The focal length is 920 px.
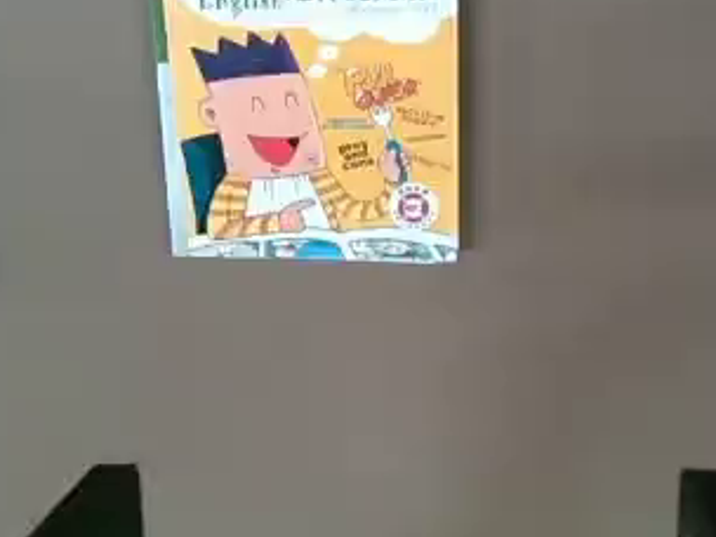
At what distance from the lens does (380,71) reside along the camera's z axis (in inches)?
21.50

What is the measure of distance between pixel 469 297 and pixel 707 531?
1.622ft

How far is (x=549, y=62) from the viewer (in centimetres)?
55.0

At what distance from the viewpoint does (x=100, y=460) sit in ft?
2.32

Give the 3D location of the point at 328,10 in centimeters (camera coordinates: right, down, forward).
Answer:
(-1.7, -15.3, 53.7)

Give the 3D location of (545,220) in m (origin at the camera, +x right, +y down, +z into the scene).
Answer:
(0.123, -0.032, 0.588)

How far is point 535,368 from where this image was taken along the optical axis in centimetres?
63.0

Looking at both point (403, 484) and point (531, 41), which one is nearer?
point (531, 41)

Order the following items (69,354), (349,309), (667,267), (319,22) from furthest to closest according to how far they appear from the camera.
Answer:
(69,354), (349,309), (667,267), (319,22)

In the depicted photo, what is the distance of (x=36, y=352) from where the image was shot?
680 mm

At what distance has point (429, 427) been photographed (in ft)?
2.16

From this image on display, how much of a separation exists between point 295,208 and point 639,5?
0.816 feet

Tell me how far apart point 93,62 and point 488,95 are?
0.830ft

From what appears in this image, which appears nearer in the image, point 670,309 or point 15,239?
point 670,309

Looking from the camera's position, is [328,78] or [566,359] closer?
[328,78]

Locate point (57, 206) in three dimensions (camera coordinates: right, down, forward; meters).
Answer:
(-0.199, -0.043, 0.635)

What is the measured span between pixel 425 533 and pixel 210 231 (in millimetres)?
277

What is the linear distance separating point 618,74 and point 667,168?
0.229 ft

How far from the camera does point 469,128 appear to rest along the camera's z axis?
573 millimetres

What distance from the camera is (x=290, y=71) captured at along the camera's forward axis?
0.56 metres

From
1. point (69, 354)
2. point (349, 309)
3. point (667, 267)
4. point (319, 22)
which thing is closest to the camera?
point (319, 22)

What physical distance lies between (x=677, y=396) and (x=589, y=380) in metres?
0.06

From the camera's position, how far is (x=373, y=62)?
0.55 m
